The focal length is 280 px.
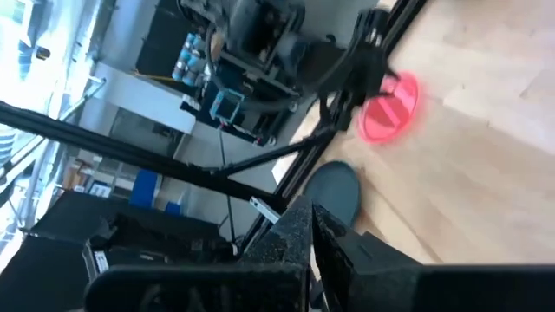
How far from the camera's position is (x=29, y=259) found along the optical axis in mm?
1563

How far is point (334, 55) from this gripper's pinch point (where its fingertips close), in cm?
24.3

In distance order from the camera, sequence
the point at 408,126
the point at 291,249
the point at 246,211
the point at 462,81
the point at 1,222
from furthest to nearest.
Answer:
the point at 1,222 > the point at 246,211 > the point at 408,126 > the point at 462,81 > the point at 291,249

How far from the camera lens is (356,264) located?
0.059m

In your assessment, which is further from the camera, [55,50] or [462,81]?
[55,50]

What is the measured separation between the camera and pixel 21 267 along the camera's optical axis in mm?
1508

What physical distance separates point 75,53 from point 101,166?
5.856 feet

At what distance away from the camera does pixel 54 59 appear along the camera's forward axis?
13.071 feet

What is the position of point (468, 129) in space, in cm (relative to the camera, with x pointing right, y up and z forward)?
(28.5, 4.3, 42.0)

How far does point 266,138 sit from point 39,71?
11.652ft

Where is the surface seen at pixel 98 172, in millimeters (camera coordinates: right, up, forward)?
(-2381, -183, 3673)

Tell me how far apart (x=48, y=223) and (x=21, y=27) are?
3.279 meters

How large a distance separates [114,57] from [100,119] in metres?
1.059

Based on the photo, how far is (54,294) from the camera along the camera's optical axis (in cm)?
144.6

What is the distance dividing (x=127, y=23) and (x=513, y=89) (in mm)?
4881

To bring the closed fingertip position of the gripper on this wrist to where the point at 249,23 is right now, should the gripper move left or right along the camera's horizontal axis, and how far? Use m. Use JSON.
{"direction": "left", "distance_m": 0.047}

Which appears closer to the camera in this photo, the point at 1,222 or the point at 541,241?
the point at 541,241

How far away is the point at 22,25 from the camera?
3586 mm

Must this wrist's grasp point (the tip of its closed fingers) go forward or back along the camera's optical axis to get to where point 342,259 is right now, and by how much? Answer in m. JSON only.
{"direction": "back", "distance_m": 0.043}

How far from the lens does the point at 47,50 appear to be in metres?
3.923

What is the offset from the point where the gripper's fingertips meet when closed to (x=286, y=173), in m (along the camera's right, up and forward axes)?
(0.010, -0.026, 0.691)

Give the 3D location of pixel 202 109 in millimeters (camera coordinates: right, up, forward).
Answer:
(-727, 459, 2658)

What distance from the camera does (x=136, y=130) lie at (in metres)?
4.857

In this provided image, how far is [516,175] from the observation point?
1.142 ft

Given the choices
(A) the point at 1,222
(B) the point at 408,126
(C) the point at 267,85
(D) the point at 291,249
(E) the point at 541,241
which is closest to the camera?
(D) the point at 291,249

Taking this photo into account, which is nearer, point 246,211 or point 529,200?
point 529,200

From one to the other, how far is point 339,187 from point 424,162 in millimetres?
194
